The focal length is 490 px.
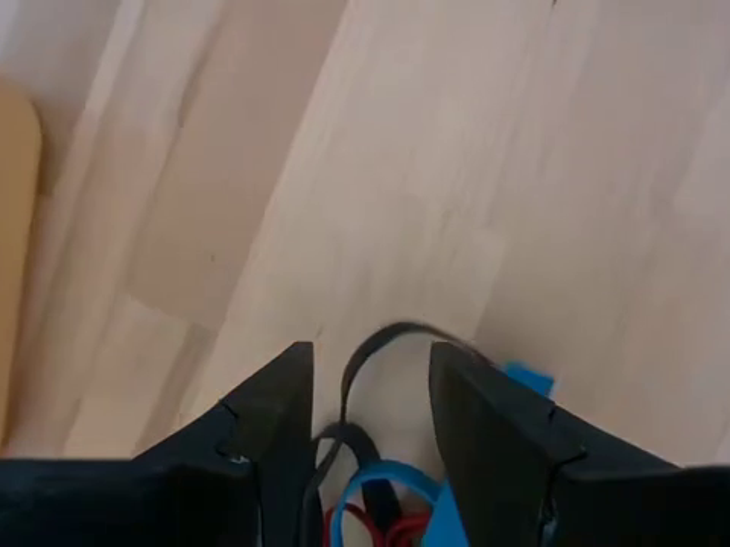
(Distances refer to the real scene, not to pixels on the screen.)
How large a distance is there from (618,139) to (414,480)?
14.2 centimetres

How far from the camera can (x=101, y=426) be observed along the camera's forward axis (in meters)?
0.200

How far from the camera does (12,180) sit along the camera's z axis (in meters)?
0.181

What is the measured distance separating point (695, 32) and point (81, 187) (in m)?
0.240

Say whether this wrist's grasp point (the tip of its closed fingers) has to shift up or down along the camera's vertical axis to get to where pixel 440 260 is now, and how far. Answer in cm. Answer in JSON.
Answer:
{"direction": "up", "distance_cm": 2.5}

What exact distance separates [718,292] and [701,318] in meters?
0.011

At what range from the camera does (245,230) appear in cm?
19.3

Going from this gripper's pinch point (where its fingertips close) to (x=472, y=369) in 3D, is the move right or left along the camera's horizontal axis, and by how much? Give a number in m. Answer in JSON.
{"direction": "right", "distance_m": 0.017}

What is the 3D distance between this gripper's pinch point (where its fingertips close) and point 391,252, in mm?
84

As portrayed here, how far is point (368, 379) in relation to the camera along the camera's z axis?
0.190 meters

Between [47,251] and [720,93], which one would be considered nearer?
[720,93]

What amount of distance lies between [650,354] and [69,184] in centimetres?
23.7

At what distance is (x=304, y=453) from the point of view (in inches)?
3.61

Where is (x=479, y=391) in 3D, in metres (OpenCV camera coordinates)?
(0.018, 0.019, 0.081)

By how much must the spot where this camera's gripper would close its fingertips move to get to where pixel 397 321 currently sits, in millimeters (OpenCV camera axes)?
(10, -2, 79)

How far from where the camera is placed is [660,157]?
181 mm

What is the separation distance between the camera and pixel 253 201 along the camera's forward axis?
0.193m

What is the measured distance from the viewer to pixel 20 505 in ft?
0.108

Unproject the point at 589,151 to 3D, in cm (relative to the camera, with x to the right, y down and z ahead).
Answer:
(8.0, -4.4, 18.3)

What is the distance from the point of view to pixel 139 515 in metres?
0.034

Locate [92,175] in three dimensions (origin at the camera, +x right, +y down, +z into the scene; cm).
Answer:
(-11.5, -4.1, 19.8)

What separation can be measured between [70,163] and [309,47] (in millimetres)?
111

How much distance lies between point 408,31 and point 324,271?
0.096 m
